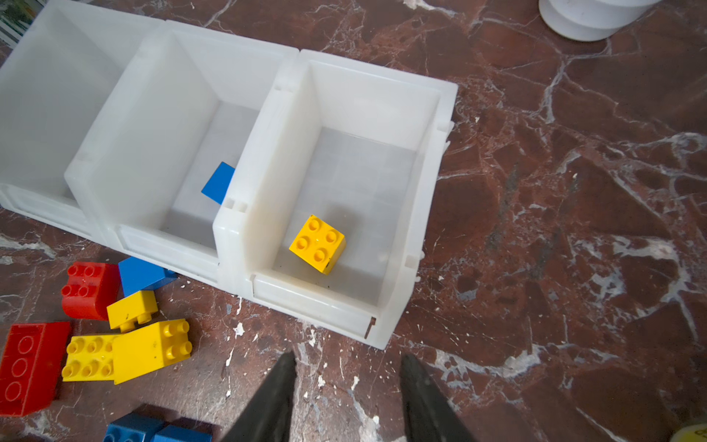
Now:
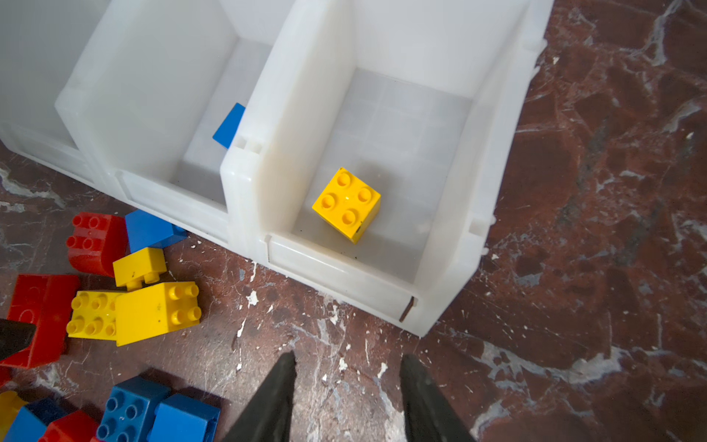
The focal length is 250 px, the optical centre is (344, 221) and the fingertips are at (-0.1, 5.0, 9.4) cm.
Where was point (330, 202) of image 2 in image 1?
[304, 244]
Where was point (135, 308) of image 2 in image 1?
[131, 347]
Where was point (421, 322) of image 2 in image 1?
[380, 338]
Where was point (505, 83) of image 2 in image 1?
[427, 150]
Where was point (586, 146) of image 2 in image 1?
[503, 186]
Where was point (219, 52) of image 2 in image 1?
[203, 115]
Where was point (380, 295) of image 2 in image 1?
[348, 317]
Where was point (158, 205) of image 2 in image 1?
[152, 253]
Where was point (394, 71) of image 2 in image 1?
[353, 130]
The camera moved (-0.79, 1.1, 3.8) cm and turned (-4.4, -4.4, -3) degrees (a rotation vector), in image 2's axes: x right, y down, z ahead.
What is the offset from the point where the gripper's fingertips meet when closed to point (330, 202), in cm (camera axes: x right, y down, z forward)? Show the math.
Match in image 1: (304, 244)
Lens distortion: small, but non-square pixels can throw off triangulation
Depth by eye ≈ 15.5 cm
Right of the camera = (x − centre x) × depth / focal length = (330 − 344) × 15.5 / 250 = -0.9 cm
Down from the camera = (y − centre y) × depth / focal length = (202 − 221) × 15.5 / 250 = -1.2 cm
From the fingertips = (right, down, depth) − fingertips = (-0.9, -1.2, 15.5) − (-0.1, 5.0, 9.4) = (-0.8, -6.2, 6.1) cm
If I closed now, would that point be between the fingertips? no
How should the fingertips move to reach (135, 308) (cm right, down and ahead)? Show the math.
Match in image 1: (131, 347)
Lens distortion: small
Corrected for the turn = (131, 347) rotated by (4.4, 4.4, 3) degrees = (163, 308)
Shift in x = 163 − 135 = 28 px
Pixels from centre = 163 − 344 = -181 px
Depth = (focal length × move right − pixels from centre × move ahead) / shift = (250 × (-0.79) − (-181) × 3.8) / 28 = (-197.5 − (-687.8)) / 28 = 490.3 / 28 = 17.5 cm
Right of the camera ≈ -14.6 cm
Down from the camera ≈ 5.7 cm
From the fingertips = (right, down, depth) − fingertips = (-14.6, 5.7, 17.5) − (-0.1, 5.0, 9.4) = (-14.5, 0.7, 8.1) cm
If I closed now, would that point be between the fingertips? no
